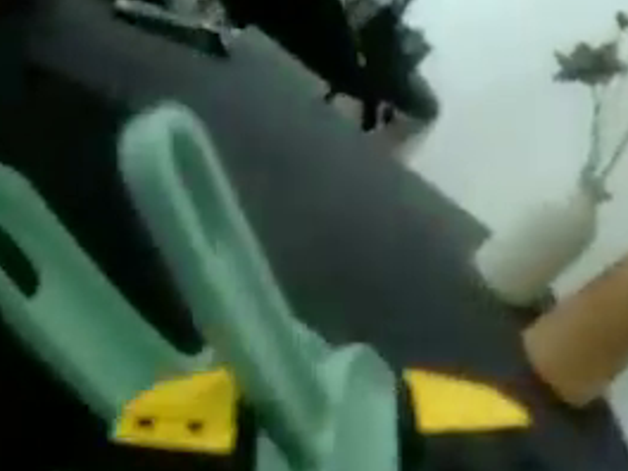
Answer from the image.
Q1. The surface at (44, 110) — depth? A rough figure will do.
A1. Roughly 20 cm.

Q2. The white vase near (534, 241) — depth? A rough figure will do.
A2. Roughly 42 cm.

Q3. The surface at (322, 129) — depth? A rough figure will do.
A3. Roughly 45 cm.

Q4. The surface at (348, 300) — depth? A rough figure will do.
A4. Roughly 27 cm.

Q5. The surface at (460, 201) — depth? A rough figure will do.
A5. Roughly 88 cm.

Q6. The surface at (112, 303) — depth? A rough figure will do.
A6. Roughly 12 cm.

